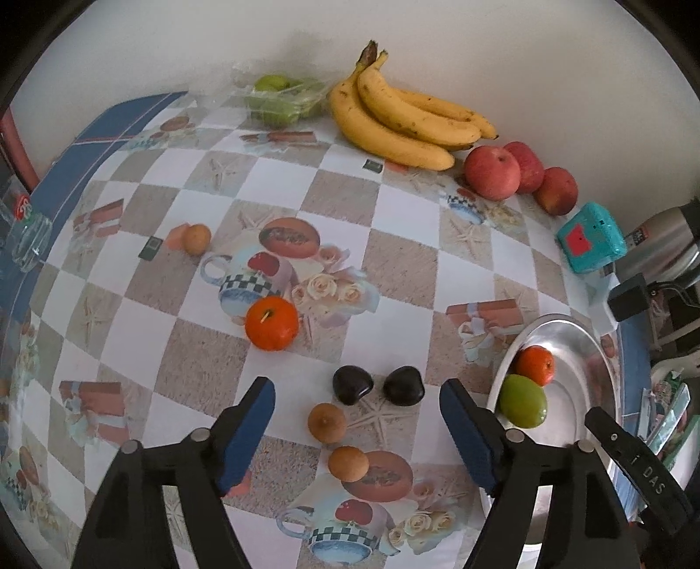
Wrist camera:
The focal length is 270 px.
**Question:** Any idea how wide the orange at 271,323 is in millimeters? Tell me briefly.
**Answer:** 36 millimeters, roughly.

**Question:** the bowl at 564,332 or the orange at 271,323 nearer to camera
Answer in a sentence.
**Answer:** That would be the orange.

